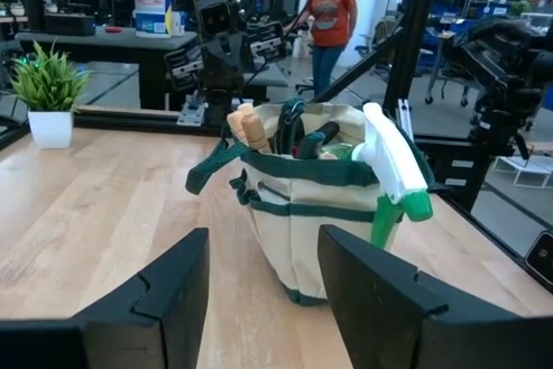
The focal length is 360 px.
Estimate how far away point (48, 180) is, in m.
0.523
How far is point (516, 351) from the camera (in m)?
0.041
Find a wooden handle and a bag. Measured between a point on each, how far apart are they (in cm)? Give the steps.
Wooden handle: at (252, 126), depth ≈ 28.8 cm
Bag: at (300, 194), depth ≈ 27.8 cm
Offset in the image plane ≈ 6.4 cm
Depth offset = 28.8 - 27.8 = 1.0 cm
Distance = √(offset in the image plane² + depth offset²) = √(6.4² + 1.0²) = 6.5 cm
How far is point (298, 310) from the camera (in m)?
0.328
